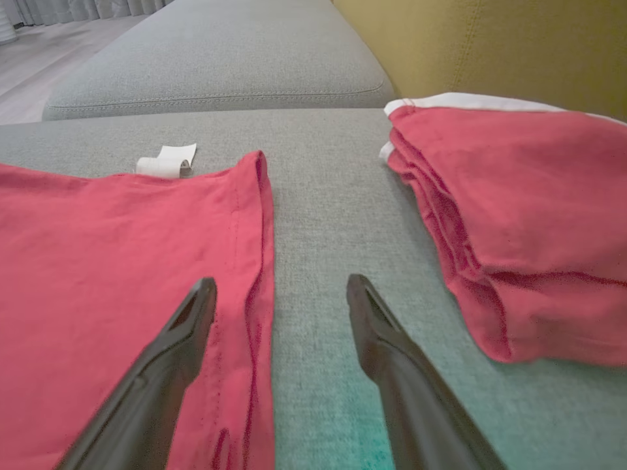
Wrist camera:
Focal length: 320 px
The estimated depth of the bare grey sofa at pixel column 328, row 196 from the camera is 18.9 cm.
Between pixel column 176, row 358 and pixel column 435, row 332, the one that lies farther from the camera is pixel column 435, row 332.
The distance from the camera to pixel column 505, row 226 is 12.4 cm.
